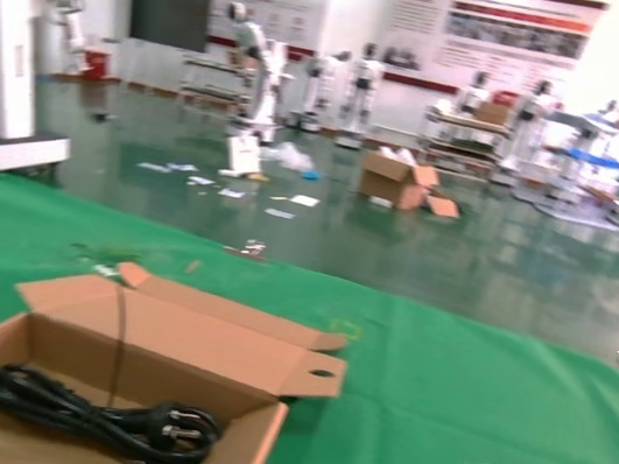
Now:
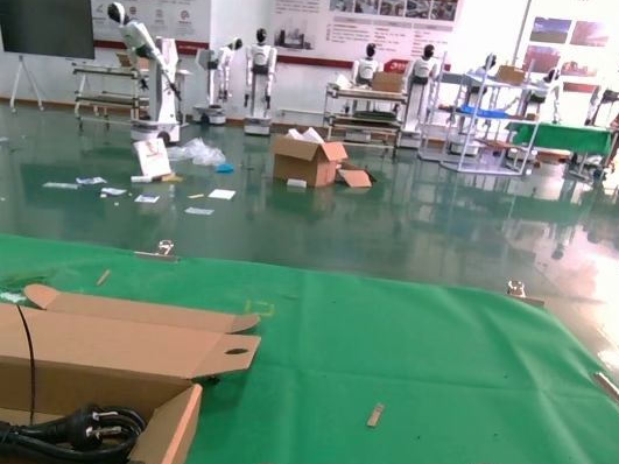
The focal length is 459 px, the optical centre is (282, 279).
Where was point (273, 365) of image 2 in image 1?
[354, 394]
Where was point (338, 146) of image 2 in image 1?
[430, 171]
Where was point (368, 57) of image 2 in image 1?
[477, 85]
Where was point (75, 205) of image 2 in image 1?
[162, 188]
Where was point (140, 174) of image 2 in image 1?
[228, 168]
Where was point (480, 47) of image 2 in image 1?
[602, 90]
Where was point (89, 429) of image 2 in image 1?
[167, 427]
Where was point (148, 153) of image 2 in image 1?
[241, 149]
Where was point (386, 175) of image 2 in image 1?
[473, 208]
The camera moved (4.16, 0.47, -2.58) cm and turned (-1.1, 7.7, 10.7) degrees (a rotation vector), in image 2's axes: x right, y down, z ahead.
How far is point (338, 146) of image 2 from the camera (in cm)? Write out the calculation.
Same point in image 1: (430, 171)
Lens distortion: small
Without the rotation = (430, 171) rotated by (1.1, -7.7, -10.7) degrees = (343, 146)
Disparity in x = 343 - 338 = 5 px, too small to triangulate
Depth by eye ~ 432.5 cm
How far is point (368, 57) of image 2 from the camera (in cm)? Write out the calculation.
Same point in image 1: (477, 85)
Lens distortion: small
Without the rotation = (477, 85) rotated by (1.1, -7.7, -10.7) degrees = (371, 56)
Disparity in x = 371 - 368 = 3 px, too small to triangulate
Depth by eye ~ 562.0 cm
